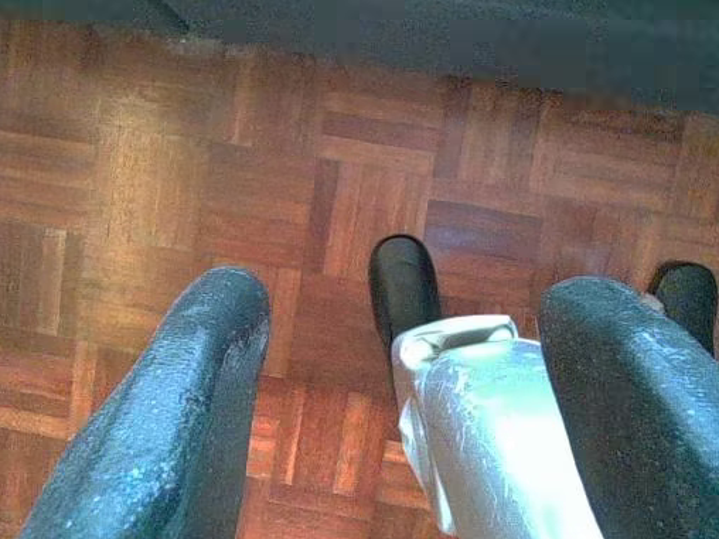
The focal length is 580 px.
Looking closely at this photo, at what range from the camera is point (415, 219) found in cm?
64.6

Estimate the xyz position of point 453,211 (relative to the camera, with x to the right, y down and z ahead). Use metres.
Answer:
(0.106, -0.066, 0.642)

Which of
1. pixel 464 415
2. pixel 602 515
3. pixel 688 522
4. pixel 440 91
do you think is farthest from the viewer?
pixel 440 91

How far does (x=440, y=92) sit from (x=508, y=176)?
0.391ft

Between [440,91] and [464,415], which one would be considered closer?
[464,415]

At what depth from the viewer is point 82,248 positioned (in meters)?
0.678

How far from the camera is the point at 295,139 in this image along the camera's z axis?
2.111 ft

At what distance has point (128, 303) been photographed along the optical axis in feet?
2.231

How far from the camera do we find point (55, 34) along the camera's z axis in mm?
644

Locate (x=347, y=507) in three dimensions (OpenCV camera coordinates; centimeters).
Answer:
(-1.5, 29.0, 69.3)

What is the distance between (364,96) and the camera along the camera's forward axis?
63.2 centimetres

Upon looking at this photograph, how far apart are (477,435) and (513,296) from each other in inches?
18.89

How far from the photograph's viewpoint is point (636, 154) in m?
0.621

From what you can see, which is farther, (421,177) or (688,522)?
(421,177)

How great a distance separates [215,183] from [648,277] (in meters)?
0.505

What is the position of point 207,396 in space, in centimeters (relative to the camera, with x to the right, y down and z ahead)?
(-1.7, 1.5, 6.5)

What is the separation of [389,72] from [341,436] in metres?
0.425

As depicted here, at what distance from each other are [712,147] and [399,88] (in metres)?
0.350

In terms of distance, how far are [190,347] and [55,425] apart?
0.759 meters

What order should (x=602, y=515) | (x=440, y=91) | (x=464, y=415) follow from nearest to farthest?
(x=602, y=515) < (x=464, y=415) < (x=440, y=91)

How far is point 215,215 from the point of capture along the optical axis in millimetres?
658

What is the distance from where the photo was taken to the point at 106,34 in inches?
25.12

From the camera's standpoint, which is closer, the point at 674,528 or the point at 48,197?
the point at 674,528
